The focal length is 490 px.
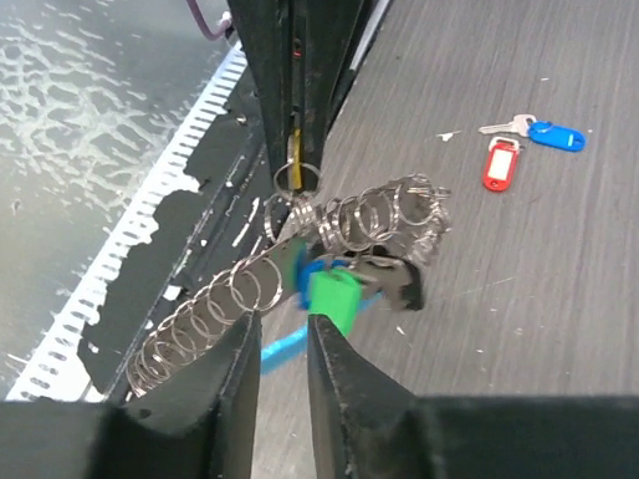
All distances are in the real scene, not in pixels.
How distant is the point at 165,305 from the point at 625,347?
13.34 inches

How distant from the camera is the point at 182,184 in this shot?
0.421 metres

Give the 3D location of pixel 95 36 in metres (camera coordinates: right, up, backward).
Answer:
(-0.238, 0.215, -0.512)

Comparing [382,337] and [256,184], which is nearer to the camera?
[382,337]

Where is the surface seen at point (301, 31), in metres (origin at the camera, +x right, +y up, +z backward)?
(-0.005, 0.060, -0.145)

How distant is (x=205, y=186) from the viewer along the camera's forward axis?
420 millimetres

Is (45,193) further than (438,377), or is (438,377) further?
(45,193)

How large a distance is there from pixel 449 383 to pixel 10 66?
517 mm

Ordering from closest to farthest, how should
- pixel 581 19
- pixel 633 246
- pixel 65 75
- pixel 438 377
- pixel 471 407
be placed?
pixel 471 407
pixel 438 377
pixel 633 246
pixel 65 75
pixel 581 19

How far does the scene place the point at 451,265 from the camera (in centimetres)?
38.7

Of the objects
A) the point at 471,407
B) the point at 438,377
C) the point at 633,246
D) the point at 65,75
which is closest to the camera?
the point at 471,407

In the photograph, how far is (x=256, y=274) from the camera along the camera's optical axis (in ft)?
0.630

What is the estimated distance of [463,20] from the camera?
0.525 m

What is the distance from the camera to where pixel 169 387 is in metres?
0.086

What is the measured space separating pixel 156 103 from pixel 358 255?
334 mm

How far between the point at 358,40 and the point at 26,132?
0.387m

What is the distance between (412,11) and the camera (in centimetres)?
53.2

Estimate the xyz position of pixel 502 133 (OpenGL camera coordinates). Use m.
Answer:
(0.163, 0.094, -0.451)

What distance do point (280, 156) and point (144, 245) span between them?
25.8 centimetres

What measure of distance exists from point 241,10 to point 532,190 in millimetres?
347

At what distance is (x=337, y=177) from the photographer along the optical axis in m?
0.427

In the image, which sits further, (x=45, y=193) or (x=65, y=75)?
(x=65, y=75)

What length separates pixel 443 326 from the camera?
0.363 meters
